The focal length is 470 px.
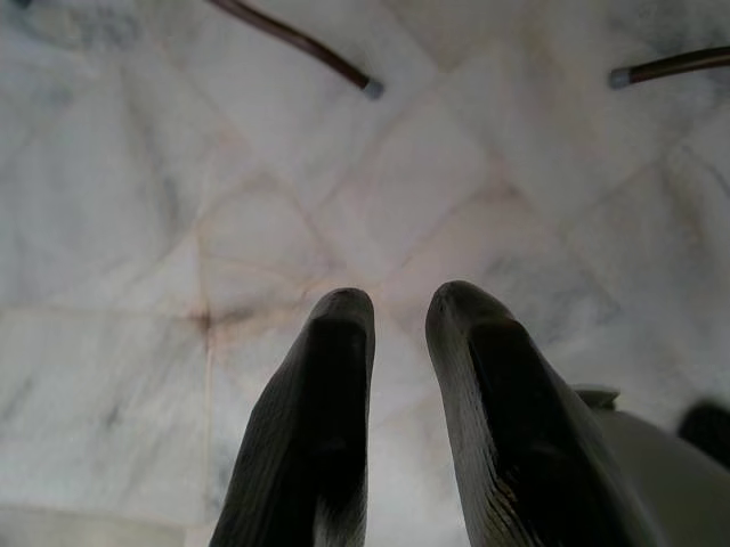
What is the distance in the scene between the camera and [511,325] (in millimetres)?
76

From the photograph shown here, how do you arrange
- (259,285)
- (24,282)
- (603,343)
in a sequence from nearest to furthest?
(603,343), (259,285), (24,282)

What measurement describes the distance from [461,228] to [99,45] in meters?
0.71

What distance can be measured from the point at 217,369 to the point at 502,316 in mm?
688

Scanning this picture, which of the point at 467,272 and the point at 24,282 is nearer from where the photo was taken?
the point at 467,272

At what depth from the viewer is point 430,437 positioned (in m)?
0.65

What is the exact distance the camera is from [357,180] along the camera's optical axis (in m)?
0.68

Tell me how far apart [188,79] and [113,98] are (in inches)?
5.88

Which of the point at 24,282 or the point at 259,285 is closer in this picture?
the point at 259,285

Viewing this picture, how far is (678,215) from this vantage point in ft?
2.03

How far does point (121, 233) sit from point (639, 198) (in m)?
0.79

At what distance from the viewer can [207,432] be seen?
27.72 inches

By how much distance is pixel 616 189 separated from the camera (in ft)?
2.07

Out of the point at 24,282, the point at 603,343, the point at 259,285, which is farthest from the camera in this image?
the point at 24,282

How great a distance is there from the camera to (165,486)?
2.334 ft

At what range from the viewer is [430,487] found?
642 mm

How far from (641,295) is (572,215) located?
140 mm

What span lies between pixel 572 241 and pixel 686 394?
0.810 ft

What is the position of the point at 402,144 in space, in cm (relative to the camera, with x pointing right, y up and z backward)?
(5.1, 18.6, -67.2)

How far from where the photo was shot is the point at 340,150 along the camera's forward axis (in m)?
0.69

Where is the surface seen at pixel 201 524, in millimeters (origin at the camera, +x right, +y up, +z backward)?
(-251, -382, -701)

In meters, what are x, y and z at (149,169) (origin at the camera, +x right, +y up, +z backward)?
(-0.358, 0.171, -0.765)

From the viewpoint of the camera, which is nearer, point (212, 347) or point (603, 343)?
point (603, 343)
